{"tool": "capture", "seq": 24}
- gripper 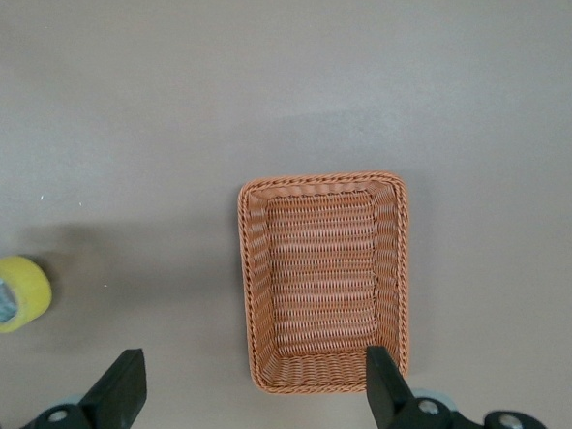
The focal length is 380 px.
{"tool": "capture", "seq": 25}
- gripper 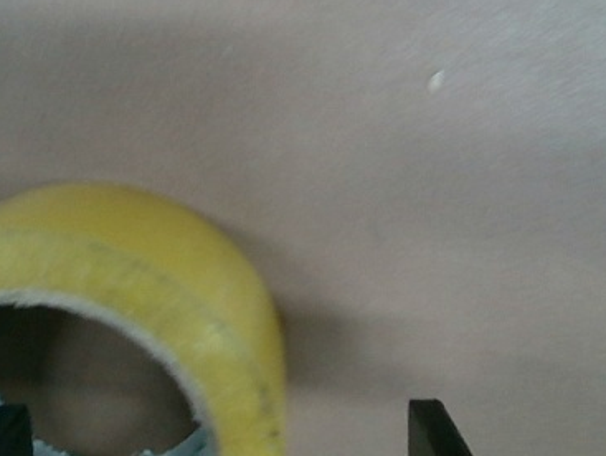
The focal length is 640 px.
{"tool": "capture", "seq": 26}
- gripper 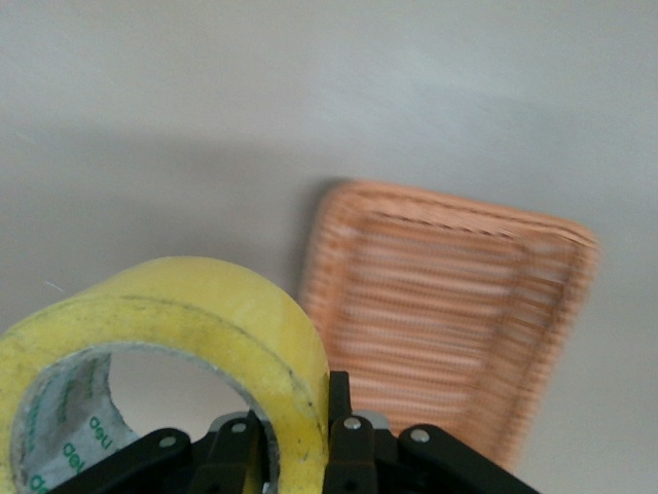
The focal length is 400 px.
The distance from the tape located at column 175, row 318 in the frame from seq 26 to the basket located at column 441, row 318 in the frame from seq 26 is 36 cm.
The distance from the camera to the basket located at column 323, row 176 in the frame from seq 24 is 56 cm.
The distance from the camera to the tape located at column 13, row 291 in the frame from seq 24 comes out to 55 cm.
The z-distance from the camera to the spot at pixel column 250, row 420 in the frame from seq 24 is 66 cm.
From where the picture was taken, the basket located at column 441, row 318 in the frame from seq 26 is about 42 cm away.
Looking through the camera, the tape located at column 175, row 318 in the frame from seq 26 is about 10 cm away.
